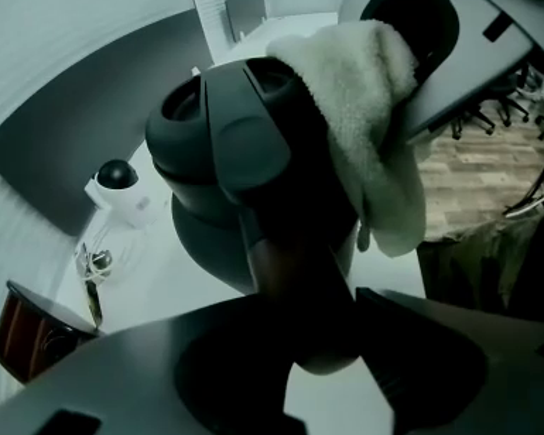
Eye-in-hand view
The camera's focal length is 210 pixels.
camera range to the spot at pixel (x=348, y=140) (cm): 7.3
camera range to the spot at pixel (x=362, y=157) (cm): 7.6
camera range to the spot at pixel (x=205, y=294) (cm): 27.3
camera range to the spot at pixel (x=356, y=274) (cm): 24.0
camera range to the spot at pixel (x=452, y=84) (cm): 5.5
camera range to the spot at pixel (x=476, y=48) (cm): 4.0
